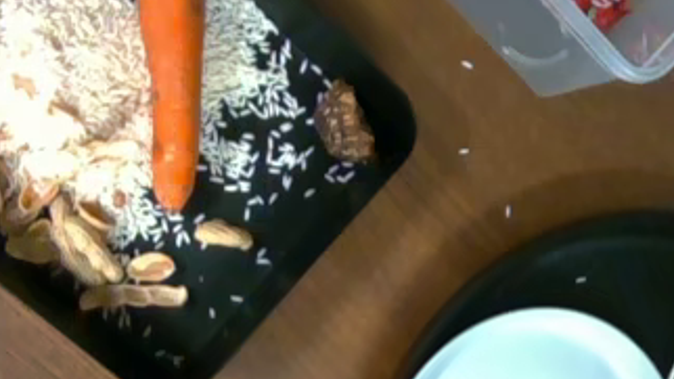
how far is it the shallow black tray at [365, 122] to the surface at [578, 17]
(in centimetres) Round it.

12 centimetres

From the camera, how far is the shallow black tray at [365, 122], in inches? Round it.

14 inches

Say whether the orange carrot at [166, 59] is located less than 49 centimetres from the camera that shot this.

Yep

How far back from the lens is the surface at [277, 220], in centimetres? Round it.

36 centimetres

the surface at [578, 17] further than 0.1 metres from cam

Yep

